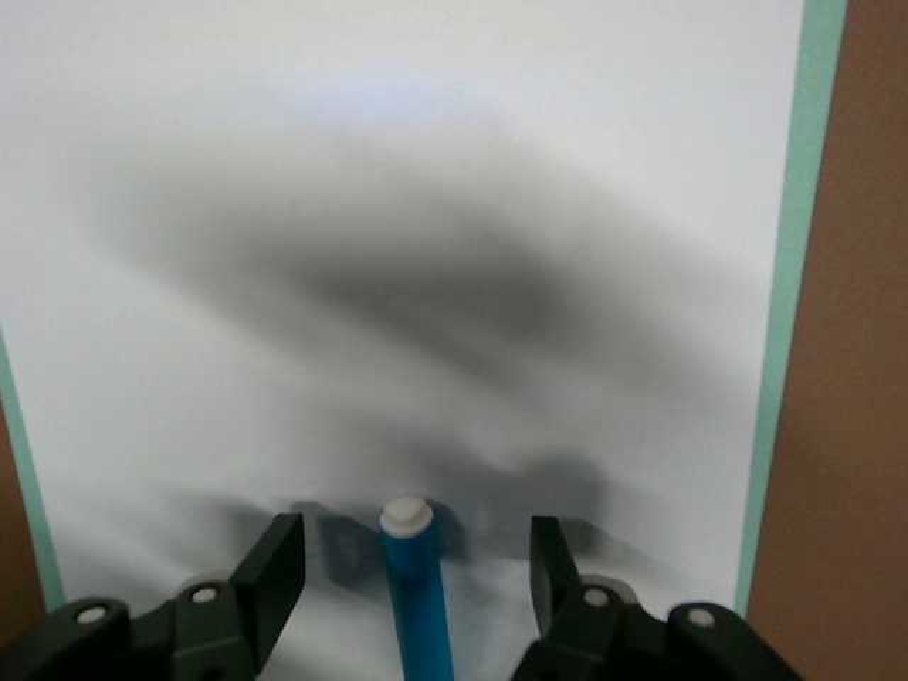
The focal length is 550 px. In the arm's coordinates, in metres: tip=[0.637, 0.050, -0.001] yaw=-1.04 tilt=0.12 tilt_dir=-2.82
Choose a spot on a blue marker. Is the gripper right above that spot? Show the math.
Blue marker: at (419, 598)
Where the gripper would land: (421, 542)
Gap right in the picture ≈ 0.000 m
Gap up in the picture ≈ -0.009 m
Picture right, in the arm's axes = (cos(yaw), sin(yaw)) = (cos(-1.04), sin(-1.04)) = (0.506, -0.862)
Picture up, in the arm's axes = (-sin(yaw), cos(yaw)) = (0.862, 0.506)
Move = gap right × picture right + gap up × picture up = 0.000 × (0.506, -0.862) + (-0.009) × (0.862, 0.506) = (-0.008, -0.005) m
New position = tip + move = (0.637, 0.050) + (-0.008, -0.005) = (0.629, 0.045) m
Distance to move = √((-0.008)² + (-0.005)²) = 0.009 m
Lined up (within 0.02 m)? 0.009 < 0.02, so yes
